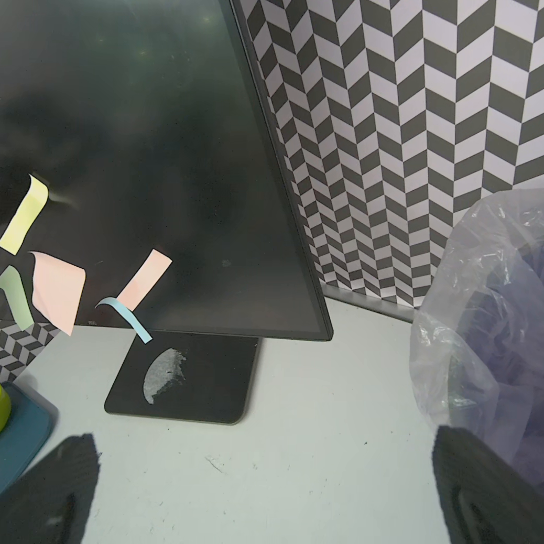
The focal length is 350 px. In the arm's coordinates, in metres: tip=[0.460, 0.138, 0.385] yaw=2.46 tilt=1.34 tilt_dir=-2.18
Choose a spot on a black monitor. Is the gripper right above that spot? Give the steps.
Black monitor: at (91, 95)
Going straight down, the gripper lands: below the picture
Gap right in the picture ≈ -0.090 m
Gap up in the picture ≈ 0.205 m
Picture right, in the arm's axes = (cos(yaw), sin(yaw)) = (cos(2.46), sin(2.46)) = (-0.777, 0.630)
Picture up, in the arm's axes = (-sin(yaw), cos(yaw)) = (-0.630, -0.777)
Move = gap right · picture right + gap up · picture up = -0.090 · (-0.777, 0.630) + 0.205 · (-0.630, -0.777) = (-0.059, -0.216) m
New position = tip + move = (0.460, 0.138) + (-0.059, -0.216) = (0.401, -0.078) m
Distance to move = √((-0.059)² + (-0.216)²) = 0.224 m
Lined up (within 0.02 m)? 0.224 ≥ 0.02, so no
